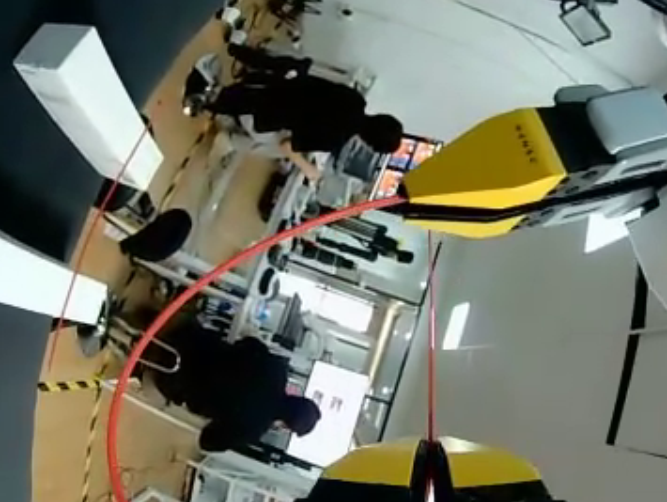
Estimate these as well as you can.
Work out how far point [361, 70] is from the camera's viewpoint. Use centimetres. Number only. 324.1
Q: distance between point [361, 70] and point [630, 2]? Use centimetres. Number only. 226.0
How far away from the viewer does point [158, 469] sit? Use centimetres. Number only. 295.4
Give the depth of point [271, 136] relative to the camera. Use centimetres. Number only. 202.9
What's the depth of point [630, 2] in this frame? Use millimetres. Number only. 1473
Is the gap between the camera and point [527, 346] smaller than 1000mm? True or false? False.
